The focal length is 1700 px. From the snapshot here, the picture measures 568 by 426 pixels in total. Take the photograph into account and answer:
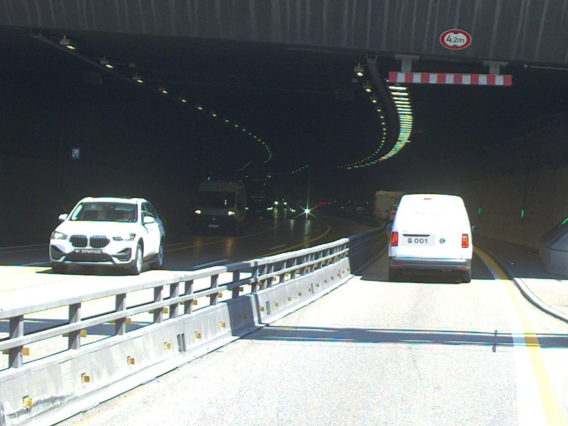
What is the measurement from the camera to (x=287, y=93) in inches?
2217

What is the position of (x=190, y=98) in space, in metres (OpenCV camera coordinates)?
(-3.40, -4.13, 62.22)

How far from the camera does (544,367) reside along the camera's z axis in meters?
17.6

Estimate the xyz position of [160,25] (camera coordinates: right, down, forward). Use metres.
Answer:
(-2.92, -4.42, 40.53)

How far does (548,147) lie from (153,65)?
24.2 metres

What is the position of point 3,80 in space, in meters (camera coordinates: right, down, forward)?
(-10.05, -4.71, 61.38)

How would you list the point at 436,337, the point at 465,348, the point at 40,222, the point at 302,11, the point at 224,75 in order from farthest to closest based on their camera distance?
1. the point at 40,222
2. the point at 224,75
3. the point at 302,11
4. the point at 436,337
5. the point at 465,348

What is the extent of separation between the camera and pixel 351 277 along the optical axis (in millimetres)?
33409

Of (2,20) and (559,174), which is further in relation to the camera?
(559,174)

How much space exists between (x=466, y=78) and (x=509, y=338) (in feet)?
67.1

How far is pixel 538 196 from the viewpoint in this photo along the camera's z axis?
7139 centimetres

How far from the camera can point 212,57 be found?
45.1 meters

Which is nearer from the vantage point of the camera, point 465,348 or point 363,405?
point 363,405

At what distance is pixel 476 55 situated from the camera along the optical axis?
4031 cm

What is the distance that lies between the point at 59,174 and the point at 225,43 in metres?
31.8

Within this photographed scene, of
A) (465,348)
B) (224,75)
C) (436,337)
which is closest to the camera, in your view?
(465,348)

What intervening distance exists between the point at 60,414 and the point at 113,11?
29.4 metres

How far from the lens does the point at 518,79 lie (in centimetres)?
4131

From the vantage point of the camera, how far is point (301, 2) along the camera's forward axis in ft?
129

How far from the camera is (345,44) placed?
133 ft

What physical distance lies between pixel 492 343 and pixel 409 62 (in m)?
21.7

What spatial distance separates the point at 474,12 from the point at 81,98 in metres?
34.4

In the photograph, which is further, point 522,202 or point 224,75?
point 522,202
